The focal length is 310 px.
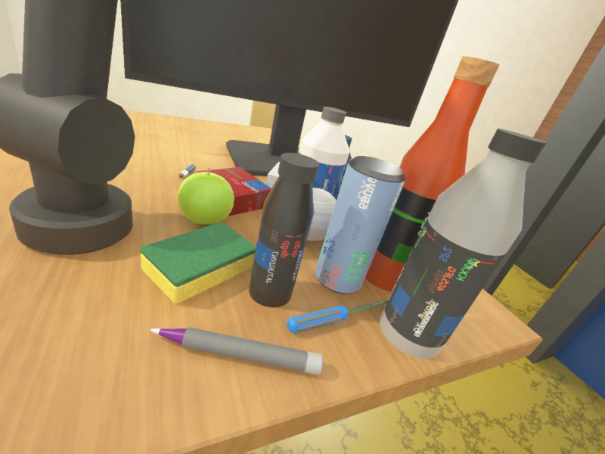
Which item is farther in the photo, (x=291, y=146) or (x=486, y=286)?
(x=486, y=286)

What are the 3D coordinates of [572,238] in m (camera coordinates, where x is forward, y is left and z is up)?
(2.002, -1.758, -0.076)

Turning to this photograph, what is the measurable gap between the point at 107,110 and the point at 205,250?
0.143m

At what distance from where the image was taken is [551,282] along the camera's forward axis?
2.113 metres

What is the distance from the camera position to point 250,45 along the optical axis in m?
0.504

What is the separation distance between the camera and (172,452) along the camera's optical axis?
0.566 feet

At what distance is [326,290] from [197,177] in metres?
0.191

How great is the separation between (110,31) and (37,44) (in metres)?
0.051

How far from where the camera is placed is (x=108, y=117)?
10.20 inches

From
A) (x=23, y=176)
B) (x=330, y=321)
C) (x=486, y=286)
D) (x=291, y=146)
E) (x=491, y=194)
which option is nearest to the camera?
(x=491, y=194)

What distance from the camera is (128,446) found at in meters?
0.170

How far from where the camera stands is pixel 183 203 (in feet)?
1.134

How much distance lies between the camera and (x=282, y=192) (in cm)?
23.4

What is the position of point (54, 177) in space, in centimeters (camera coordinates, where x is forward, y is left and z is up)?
(26.0, 20.9, 4.2)

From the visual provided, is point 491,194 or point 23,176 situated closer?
point 491,194

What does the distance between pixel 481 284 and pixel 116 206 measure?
0.333 meters

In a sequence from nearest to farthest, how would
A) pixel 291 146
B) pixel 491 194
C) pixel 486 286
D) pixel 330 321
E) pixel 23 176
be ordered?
pixel 491 194
pixel 330 321
pixel 23 176
pixel 291 146
pixel 486 286

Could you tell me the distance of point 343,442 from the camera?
0.976 metres

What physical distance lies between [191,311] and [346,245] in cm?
14.8

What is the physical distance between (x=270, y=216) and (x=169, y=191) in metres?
0.249

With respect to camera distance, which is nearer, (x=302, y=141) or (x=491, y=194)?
(x=491, y=194)

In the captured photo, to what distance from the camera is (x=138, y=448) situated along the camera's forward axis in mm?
170

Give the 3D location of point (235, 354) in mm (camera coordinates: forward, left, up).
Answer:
(223, 49, -92)
